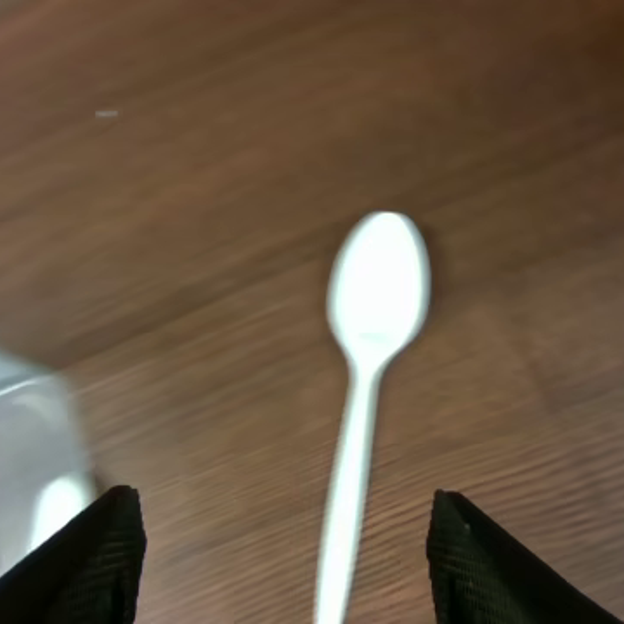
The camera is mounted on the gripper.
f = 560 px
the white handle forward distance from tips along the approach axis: 5 inches.
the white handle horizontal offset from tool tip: Right 1 inch.
